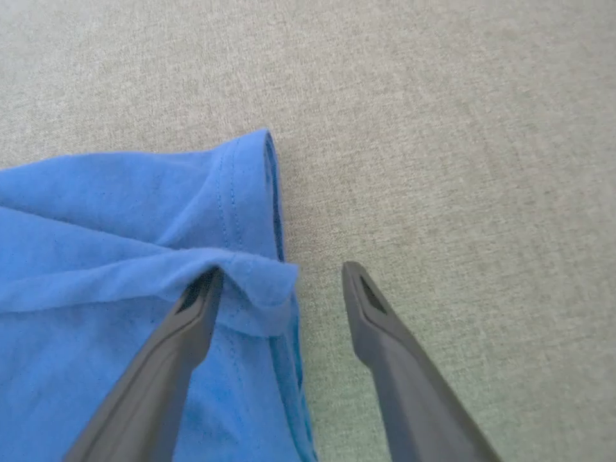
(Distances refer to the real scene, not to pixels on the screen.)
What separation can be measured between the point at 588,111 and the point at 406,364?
15.6 centimetres

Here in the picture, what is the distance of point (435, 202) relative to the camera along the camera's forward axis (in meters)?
0.13

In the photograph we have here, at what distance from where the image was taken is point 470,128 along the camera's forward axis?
5.72 inches

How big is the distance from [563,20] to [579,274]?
0.465 ft

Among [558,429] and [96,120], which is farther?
[96,120]

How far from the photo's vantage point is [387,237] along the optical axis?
13.0 cm

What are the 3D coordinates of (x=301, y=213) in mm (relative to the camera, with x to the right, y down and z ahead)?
(-3, -7, 134)

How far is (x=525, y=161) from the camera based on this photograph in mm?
140

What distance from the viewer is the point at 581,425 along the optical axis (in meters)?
0.11

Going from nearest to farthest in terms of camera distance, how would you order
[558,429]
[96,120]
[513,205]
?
[558,429], [513,205], [96,120]

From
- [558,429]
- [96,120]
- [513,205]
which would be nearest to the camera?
[558,429]

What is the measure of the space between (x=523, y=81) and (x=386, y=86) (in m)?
0.07

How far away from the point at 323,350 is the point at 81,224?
10.9 centimetres

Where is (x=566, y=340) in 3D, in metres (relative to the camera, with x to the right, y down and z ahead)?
(0.093, 0.039, 0.118)

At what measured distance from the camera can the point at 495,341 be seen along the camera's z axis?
119 mm

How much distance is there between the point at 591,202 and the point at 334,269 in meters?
0.11

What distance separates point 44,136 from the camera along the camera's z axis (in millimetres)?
153

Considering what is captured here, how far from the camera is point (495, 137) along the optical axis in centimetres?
14.4

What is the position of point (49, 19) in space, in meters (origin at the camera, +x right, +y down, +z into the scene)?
(-0.179, -0.147, 0.197)

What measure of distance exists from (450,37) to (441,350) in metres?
0.15

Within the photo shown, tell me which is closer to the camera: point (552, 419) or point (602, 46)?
point (552, 419)

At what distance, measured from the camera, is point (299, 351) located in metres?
0.12

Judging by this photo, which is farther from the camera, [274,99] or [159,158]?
[274,99]
